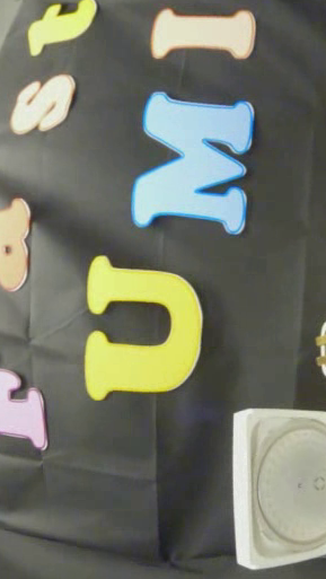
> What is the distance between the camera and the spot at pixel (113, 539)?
38.4 inches
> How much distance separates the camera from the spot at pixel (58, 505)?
39.4 inches
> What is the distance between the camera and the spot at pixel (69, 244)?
35.6 inches
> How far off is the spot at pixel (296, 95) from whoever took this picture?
32.8 inches
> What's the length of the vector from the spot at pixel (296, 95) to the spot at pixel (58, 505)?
57.8 inches
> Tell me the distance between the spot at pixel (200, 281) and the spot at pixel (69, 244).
15.5 inches
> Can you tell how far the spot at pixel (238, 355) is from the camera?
34.7 inches
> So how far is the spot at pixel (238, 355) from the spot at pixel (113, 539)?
30.4 inches
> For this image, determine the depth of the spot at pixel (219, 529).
36.6 inches
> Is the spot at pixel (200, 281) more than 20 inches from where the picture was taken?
Yes
